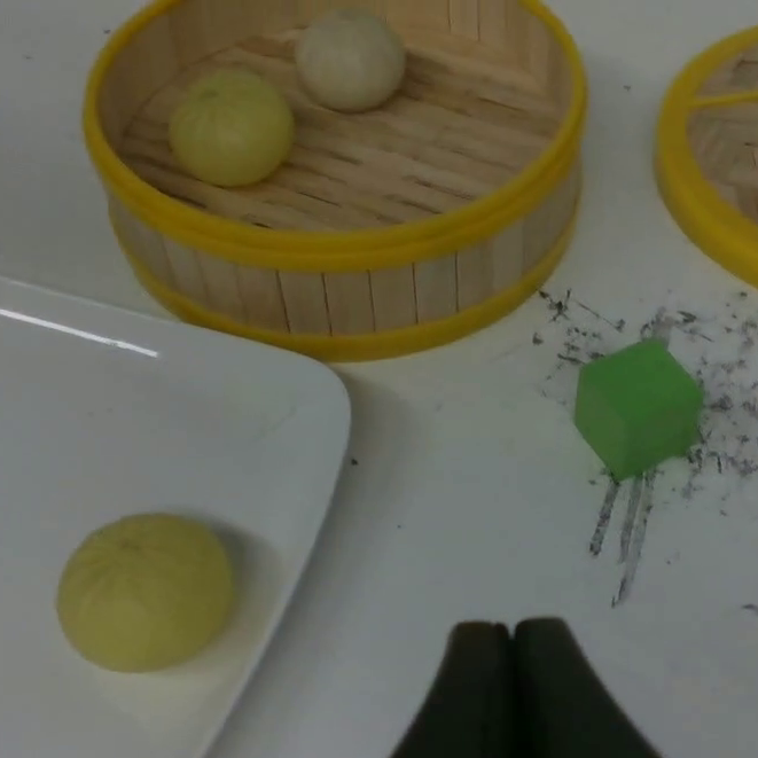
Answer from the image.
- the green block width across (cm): 4.9
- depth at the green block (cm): 38.5
